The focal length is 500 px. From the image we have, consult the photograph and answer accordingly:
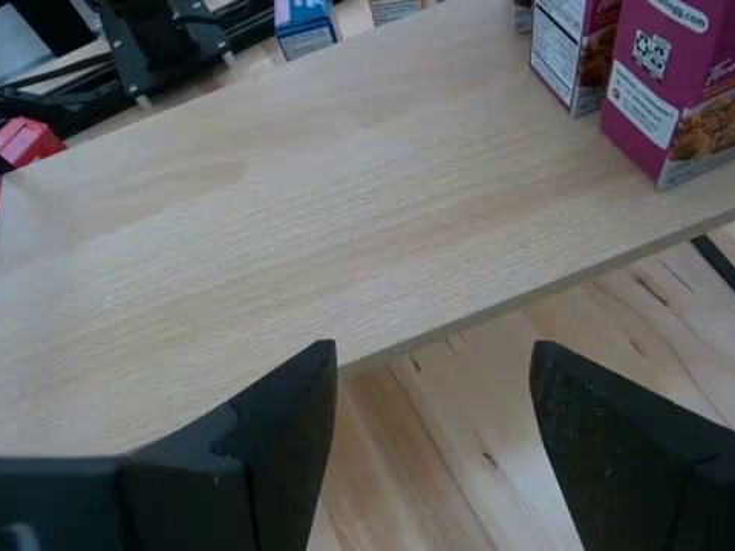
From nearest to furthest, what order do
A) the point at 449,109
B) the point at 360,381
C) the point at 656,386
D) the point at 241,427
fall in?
the point at 241,427 → the point at 449,109 → the point at 656,386 → the point at 360,381

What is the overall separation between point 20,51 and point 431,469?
967 mm

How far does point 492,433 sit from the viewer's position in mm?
304

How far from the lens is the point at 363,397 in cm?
33.8

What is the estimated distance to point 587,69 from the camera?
0.668 ft

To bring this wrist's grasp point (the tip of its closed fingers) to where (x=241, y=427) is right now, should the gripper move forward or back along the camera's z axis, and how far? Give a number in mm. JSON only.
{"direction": "back", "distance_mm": 42}

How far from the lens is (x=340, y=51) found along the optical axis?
0.293 meters

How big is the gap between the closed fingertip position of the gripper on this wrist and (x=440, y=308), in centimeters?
8.2

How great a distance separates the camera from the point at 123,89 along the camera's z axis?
56.4 cm

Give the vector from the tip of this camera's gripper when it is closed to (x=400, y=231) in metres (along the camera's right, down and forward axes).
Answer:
(-0.001, -0.038, 0.103)

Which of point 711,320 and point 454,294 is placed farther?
point 711,320

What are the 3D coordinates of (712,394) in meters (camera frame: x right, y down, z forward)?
(0.207, 0.071, 0.285)

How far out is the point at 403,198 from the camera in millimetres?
221

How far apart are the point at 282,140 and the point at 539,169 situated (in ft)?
0.427

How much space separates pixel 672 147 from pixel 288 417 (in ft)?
0.574

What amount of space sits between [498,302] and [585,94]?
10.5 centimetres

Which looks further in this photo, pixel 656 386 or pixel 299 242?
pixel 656 386

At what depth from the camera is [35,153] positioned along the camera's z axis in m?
0.363

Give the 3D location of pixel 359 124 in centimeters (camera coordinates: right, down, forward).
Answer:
(-0.4, -7.7, 25.4)

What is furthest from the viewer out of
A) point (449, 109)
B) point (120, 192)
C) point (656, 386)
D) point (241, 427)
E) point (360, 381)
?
point (360, 381)

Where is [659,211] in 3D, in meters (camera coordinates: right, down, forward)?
(0.115, -0.025, 0.190)

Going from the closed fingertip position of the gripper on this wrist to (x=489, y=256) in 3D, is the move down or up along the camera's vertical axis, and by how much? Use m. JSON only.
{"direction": "up", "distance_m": 0.027}

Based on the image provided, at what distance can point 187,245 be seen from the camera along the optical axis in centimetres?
23.5

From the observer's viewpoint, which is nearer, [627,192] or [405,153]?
[627,192]

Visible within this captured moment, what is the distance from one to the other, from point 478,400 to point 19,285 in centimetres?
26.5

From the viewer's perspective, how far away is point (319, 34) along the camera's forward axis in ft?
1.209

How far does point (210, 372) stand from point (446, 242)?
0.353 ft
